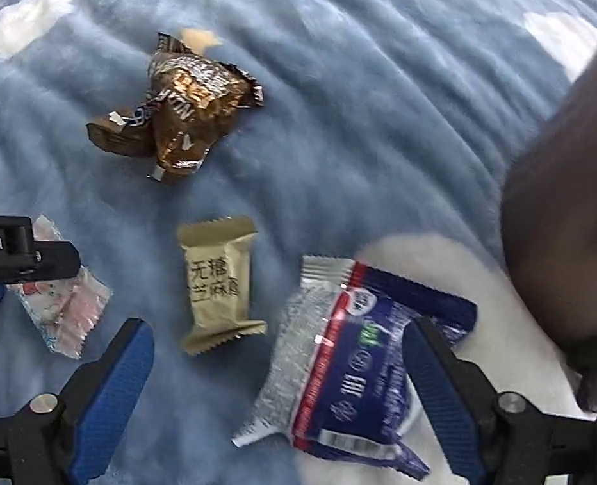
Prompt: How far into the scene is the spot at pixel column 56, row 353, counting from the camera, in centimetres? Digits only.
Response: 16.9

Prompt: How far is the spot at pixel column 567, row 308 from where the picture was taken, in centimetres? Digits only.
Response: 14.6

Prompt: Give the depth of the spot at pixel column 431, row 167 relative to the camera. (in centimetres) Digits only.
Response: 19.1

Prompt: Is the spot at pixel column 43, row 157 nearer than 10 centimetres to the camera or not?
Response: no

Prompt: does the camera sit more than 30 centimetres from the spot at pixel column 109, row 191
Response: no

